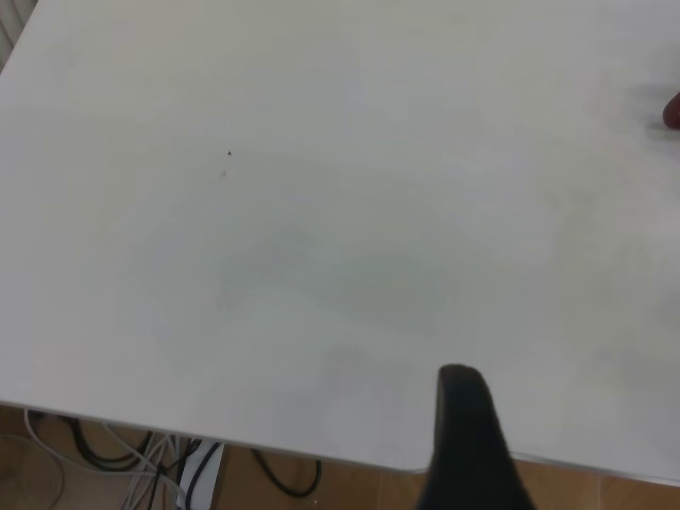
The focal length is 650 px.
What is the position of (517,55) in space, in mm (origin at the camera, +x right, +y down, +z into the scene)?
(163, -199, 629)

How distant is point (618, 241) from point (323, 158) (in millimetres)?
259

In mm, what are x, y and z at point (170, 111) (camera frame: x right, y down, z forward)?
(-160, -137, 592)

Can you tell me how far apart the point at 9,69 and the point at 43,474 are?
3.922 feet

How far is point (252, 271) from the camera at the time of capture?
1.728 ft

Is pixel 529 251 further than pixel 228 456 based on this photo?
No

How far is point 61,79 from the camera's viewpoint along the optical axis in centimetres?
60.4

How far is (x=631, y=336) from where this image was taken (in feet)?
1.676

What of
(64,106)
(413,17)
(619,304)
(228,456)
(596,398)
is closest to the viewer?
(596,398)

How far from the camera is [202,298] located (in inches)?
20.32

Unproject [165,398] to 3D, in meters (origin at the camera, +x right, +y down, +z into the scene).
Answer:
(-0.134, 0.101, 0.482)

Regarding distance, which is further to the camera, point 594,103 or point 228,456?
point 228,456

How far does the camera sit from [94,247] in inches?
20.95

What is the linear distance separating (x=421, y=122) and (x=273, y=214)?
16.2 centimetres

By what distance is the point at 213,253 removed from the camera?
53.3 cm

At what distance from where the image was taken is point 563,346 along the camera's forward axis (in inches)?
19.92

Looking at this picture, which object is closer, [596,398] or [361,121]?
[596,398]

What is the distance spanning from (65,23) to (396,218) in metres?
0.376

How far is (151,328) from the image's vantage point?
1.655 feet

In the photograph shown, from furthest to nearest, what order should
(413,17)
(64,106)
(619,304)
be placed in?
(413,17), (64,106), (619,304)

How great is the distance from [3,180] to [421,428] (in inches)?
21.88

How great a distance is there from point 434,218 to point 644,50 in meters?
0.283

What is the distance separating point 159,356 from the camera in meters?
0.495
